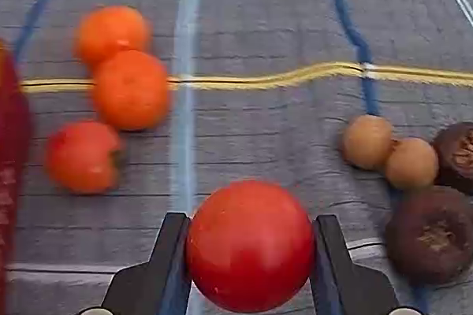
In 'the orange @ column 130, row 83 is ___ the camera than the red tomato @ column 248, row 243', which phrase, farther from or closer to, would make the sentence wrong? closer to
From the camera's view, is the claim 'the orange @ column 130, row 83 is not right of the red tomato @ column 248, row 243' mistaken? no
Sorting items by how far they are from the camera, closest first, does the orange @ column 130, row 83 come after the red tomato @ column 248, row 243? yes
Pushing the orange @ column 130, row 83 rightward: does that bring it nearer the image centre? yes
